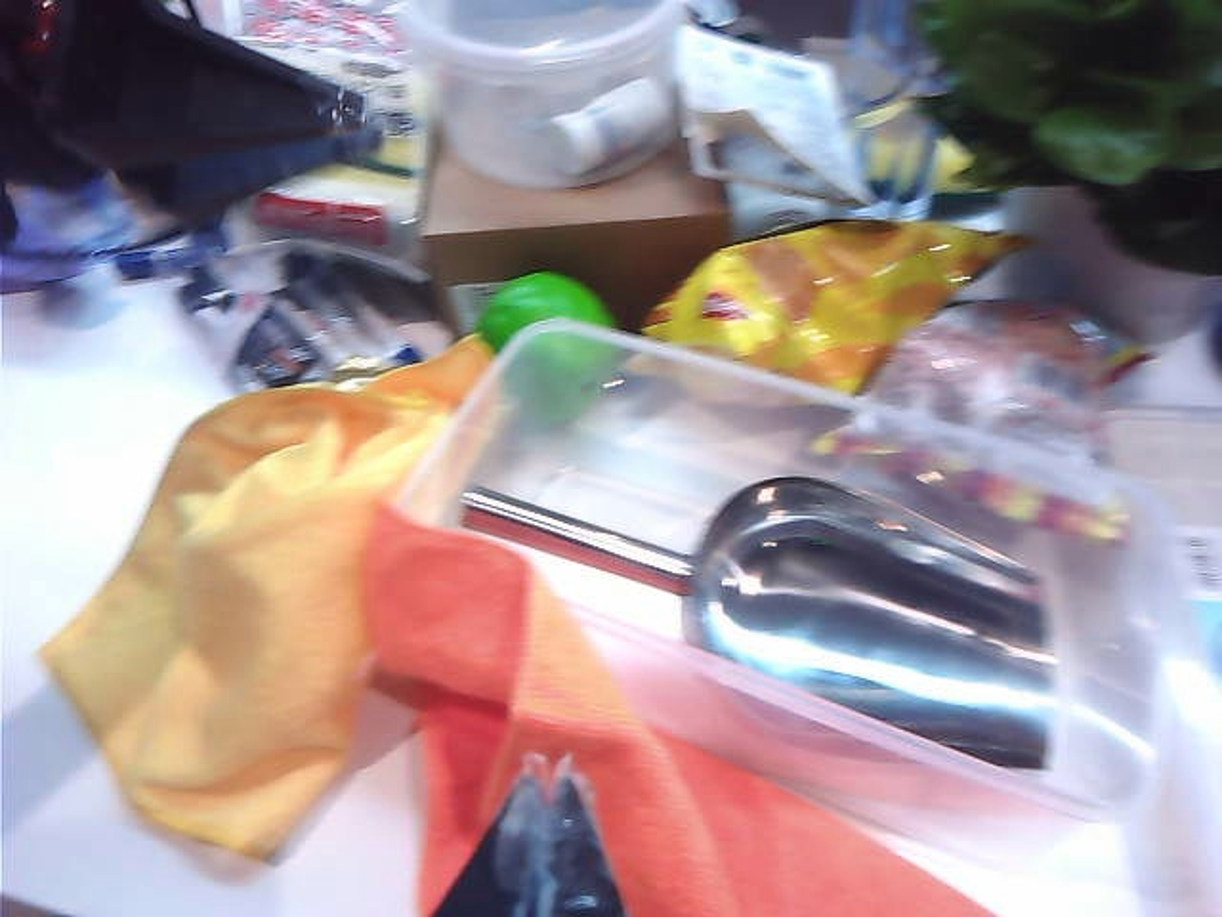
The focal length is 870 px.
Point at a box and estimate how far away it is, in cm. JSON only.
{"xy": [634, 234], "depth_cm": 48.4}
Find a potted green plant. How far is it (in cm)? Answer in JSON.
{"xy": [1093, 96], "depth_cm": 34.4}
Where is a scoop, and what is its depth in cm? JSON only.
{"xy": [833, 591], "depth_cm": 38.2}
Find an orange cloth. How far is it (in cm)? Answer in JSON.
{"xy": [821, 868], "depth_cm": 33.6}
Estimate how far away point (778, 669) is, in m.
0.362
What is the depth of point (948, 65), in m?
0.379
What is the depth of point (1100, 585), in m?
0.396
